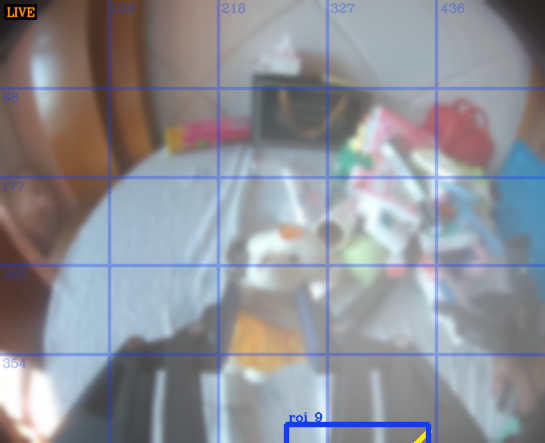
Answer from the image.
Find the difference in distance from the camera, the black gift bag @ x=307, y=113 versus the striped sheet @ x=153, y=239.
5.0 inches
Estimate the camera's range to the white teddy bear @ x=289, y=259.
4.6 inches
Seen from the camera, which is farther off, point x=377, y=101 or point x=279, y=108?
point x=377, y=101
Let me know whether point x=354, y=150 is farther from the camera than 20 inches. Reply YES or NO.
NO
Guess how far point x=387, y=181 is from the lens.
10.2 inches
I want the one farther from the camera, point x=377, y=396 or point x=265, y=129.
point x=265, y=129
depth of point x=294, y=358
4.4 inches
